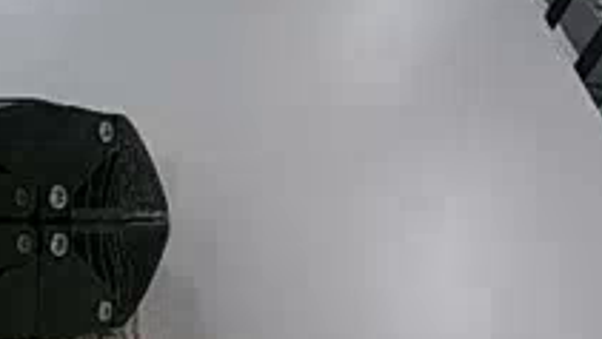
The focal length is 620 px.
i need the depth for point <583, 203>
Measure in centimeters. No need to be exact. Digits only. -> 32
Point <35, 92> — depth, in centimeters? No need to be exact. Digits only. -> 26
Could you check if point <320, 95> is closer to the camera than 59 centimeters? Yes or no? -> Yes.
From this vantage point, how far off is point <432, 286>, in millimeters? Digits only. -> 245
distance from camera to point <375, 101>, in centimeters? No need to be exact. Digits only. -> 33
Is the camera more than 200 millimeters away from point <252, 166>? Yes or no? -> Yes.
